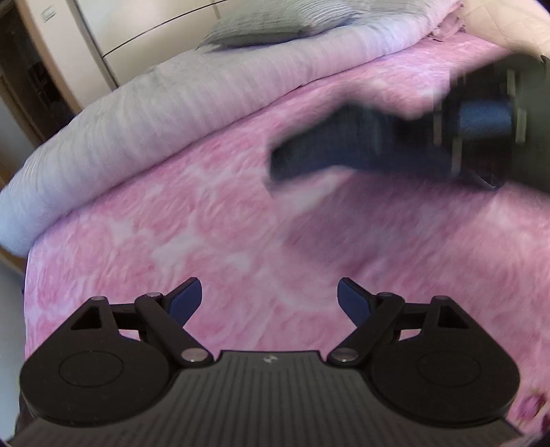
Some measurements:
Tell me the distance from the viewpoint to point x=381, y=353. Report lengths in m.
0.060
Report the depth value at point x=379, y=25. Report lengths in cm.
53.6
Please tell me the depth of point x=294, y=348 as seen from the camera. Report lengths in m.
0.223
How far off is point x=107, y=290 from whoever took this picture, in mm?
310
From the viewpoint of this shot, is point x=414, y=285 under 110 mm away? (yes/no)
no
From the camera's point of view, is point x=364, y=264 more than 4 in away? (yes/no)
yes
